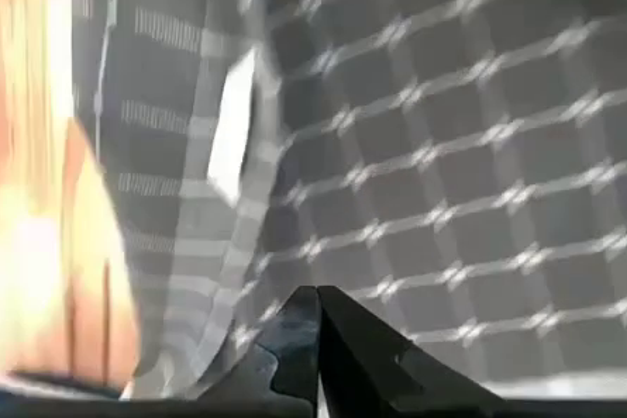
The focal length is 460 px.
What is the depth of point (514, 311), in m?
0.204
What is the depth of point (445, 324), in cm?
21.6
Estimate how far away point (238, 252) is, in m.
0.252
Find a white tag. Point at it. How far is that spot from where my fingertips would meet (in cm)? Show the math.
Where the fingertips would meet: pixel (320, 314), depth ≈ 10.9 cm
White tag: pixel (234, 124), depth ≈ 24.2 cm
Forward = object depth − fingertip depth = 24.2 − 10.9 = 13.3 cm
Right of the fingertips ≈ -3.2 cm
Down from the fingertips ≈ -7.8 cm
Distance = √(forward² + right² + down²) = √(13.3² + (-3.2)² + (-7.8)²) = 15.7 cm
